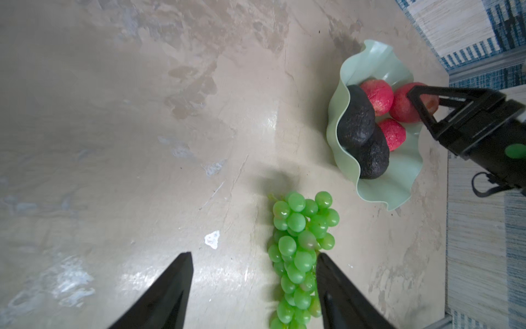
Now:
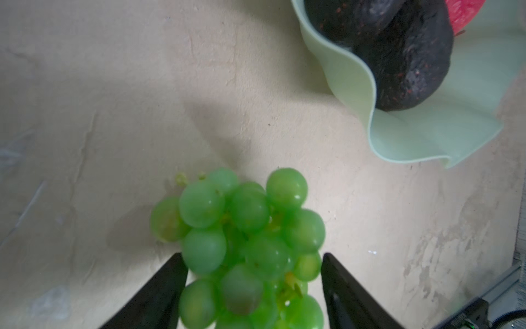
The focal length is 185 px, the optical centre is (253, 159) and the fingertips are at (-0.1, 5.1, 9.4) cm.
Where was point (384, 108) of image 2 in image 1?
[362, 176]
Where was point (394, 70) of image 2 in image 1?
[367, 160]
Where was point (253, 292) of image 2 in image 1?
[314, 238]
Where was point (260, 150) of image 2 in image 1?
[302, 186]
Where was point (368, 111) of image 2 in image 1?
[356, 177]
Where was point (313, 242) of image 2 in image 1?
[333, 221]
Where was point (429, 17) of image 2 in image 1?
[379, 142]
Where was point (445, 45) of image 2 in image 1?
[386, 154]
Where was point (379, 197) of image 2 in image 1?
[355, 229]
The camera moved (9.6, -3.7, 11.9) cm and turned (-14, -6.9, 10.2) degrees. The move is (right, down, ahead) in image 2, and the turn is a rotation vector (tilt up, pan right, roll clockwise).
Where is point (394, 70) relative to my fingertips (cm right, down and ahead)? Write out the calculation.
In image 1: (367, 160)
Lens distortion: small, but non-square pixels can throw off triangulation
Depth ≈ 12.9 cm
Right of the camera ≈ 9.9 cm
Down from the camera ≈ -5.8 cm
Offset = (right, down, depth) - fingertips = (9.9, -5.8, 12.9) - (-0.1, 5.1, 9.4) = (10.0, -10.9, 3.5) cm
Between the fingers? no
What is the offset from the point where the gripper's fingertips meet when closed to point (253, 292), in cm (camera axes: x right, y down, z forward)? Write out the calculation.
In image 1: (314, 238)
Lens distortion: small
Without the rotation = (314, 238) rotated by (14, 6.9, -10.2) degrees = (344, 178)
Parallax in y = 178 - 292 = -114 px
Pixels from centre = 178 - 159 = 19 px
Depth = (focal length · move down - pixels from centre · move ahead) / parallax = (185 · (-3.7) - 19 · 11.9) / (-114) = (-684.5 - 226.1) / (-114) = -910.6 / (-114) = 8.0 cm
Right of the camera ≈ 0.0 cm
Down from the camera ≈ 5.4 cm
Offset = (right, down, depth) - fingertips = (0.0, 5.4, 8.0) - (-0.1, 5.1, 9.4) = (0.1, 0.3, -1.4) cm
Between the fingers? yes
